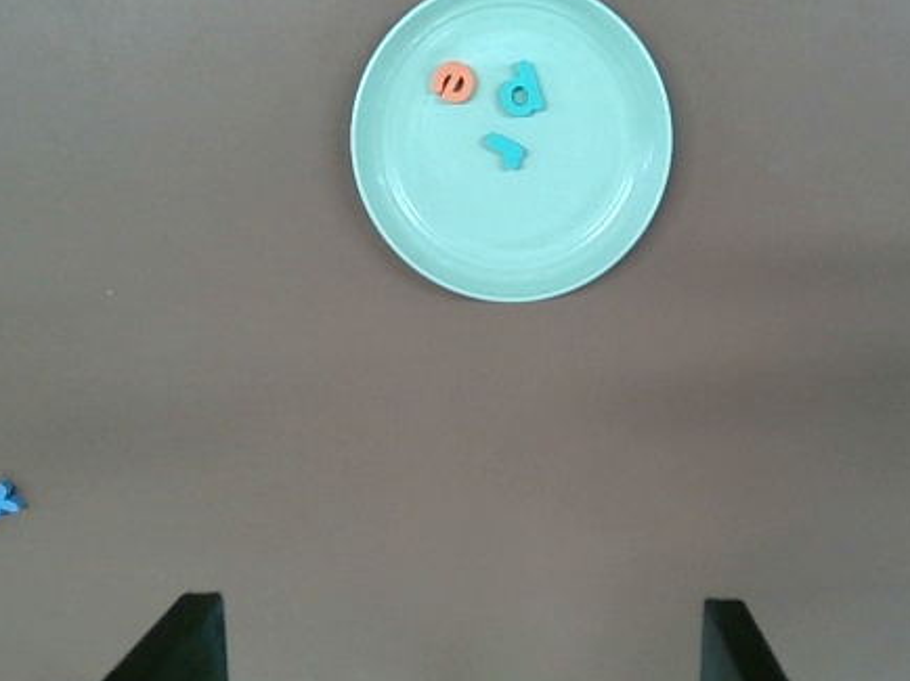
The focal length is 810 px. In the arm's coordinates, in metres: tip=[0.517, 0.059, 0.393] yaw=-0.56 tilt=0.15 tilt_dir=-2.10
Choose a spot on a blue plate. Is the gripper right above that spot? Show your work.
Blue plate: pixel (493, 229)
Going straight down, the gripper lands at: (499, 260)
Offset right in the image ~ -0.003 m
Offset up in the image ~ 0.020 m
Image right, in the arm's axes = (cos(yaw), sin(yaw)) = (cos(-0.56), sin(-0.56)) = (0.847, -0.531)
Image up, in the arm's axes = (-sin(yaw), cos(yaw)) = (0.531, 0.847)
Move = offset right * image right + offset up * image up = -0.003 * (0.847, -0.531) + 0.020 * (0.531, 0.847) = (0.008, 0.019) m
Target = tip + move = (0.517, 0.059) + (0.008, 0.019) = (0.525, 0.078) m
Length of the move = sqrt(0.008**2 + 0.019**2) = 0.021 m
Lined up (within 0.02 m)? 0.021 >= 0.02, so no
